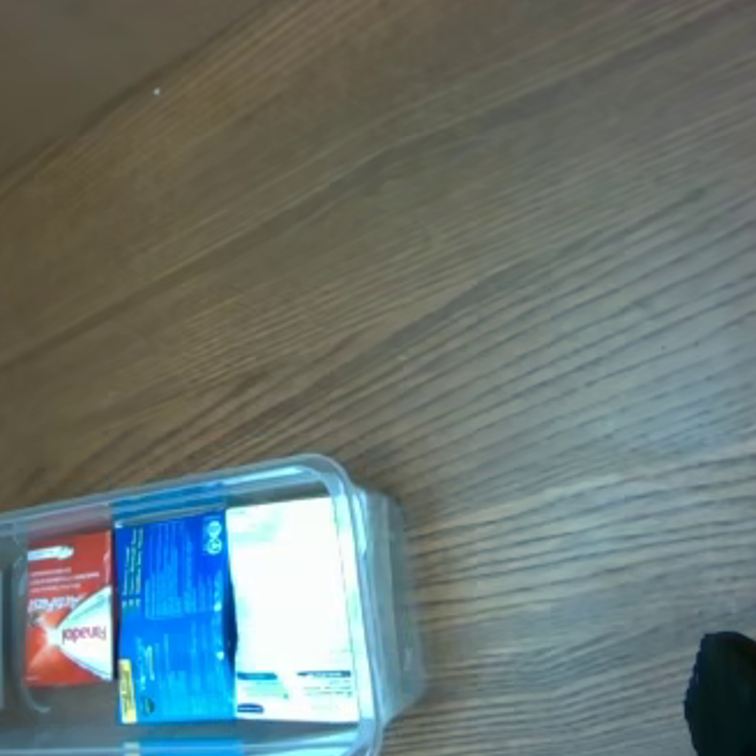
Measured against the claw, the blue box at x=174, y=584 lies left.
To reach the red box at x=70, y=598, the hand has to go left.
Moving straight along its axis, the tool tip reaches the level of the red box at x=70, y=598 after 29.4 cm.
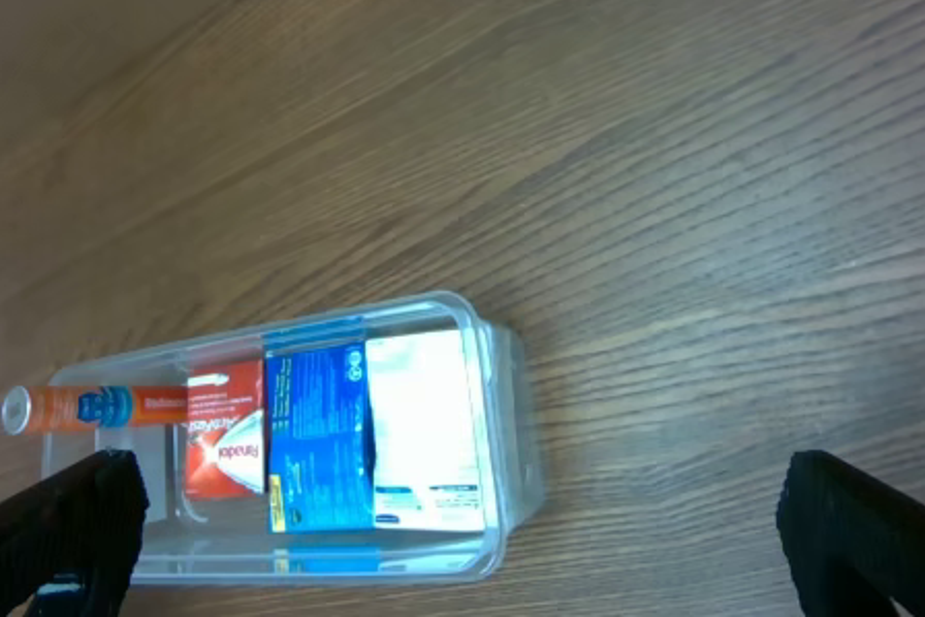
Measured against the claw, the container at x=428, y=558 lies left.
Moving straight along its axis, the tool tip reaches the level of the container after 17.7 cm.
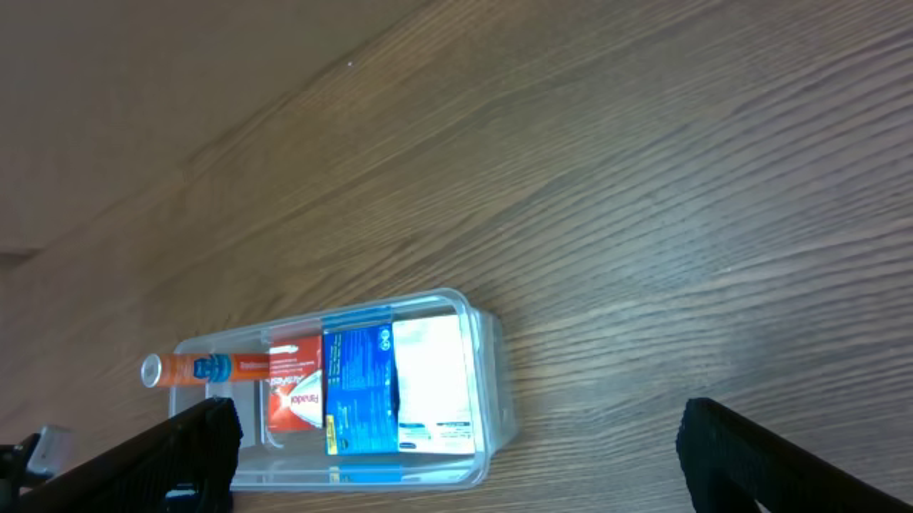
Measured against the claw, the container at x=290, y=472 lies left.
Moving straight along its axis, the tool tip reaches the level of the container after 21.8 cm.
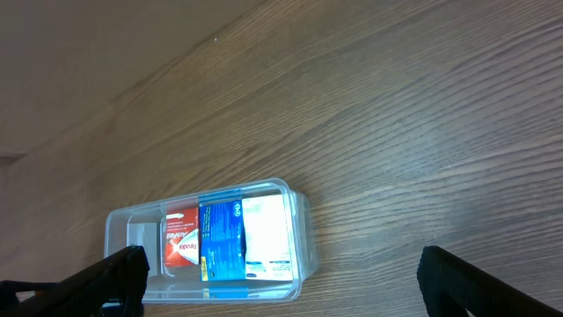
Measured against the claw, the blue box at x=222, y=227 lies left.
Moving straight along its axis, the tool tip reaches the level of the red box at x=182, y=220 after 30.6 cm.
